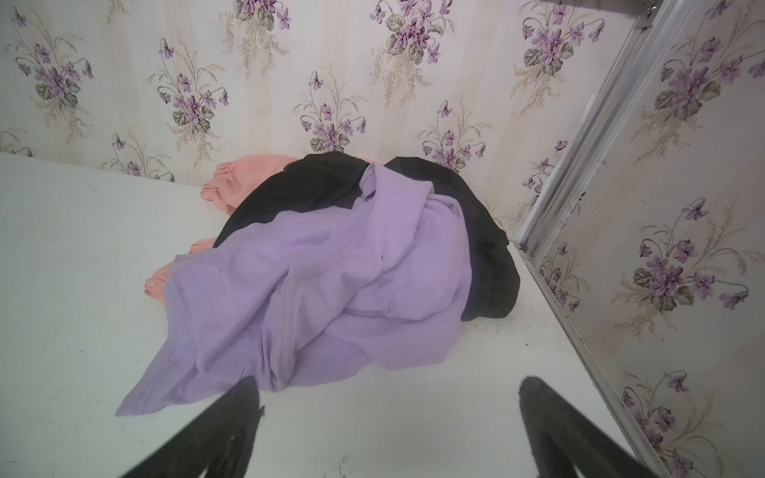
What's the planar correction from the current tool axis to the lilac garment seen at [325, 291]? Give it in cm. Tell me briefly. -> Shift 5.4 centimeters left and 6.6 centimeters down.
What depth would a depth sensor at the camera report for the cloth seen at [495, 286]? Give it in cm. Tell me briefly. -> I'd say 34.0 centimeters.
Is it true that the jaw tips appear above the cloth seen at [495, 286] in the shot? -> No.
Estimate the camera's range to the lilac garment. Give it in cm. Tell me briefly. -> It's about 24.6 centimeters away.
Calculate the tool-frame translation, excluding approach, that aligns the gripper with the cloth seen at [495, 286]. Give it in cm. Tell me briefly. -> Shift 14.1 centimeters right and 11.9 centimeters down.
